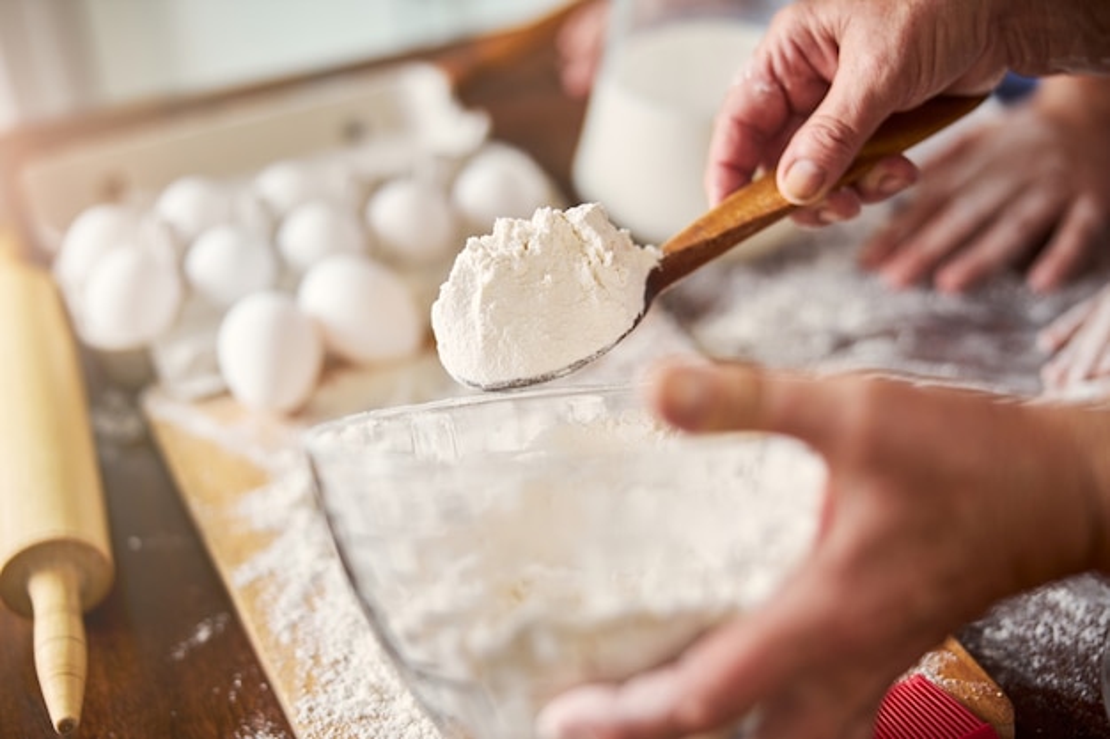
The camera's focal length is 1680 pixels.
Would you say pixel (x=601, y=419) or pixel (x=286, y=256) is farther from the camera?
Pixel (x=286, y=256)
Give the 3D distance separating the white egg at (x=270, y=353) and pixel (x=286, y=256). (in cm)
About 9.2 centimetres
quick check: the white egg at (x=270, y=353) or pixel (x=373, y=181) closer to cam?
The white egg at (x=270, y=353)
From the camera, how far is pixel (x=876, y=321)? (in cm)
About 80.0 centimetres
Determine the distance from pixel (x=601, y=419) to pixel (x=373, y=181). (in cm)
About 34.3 centimetres
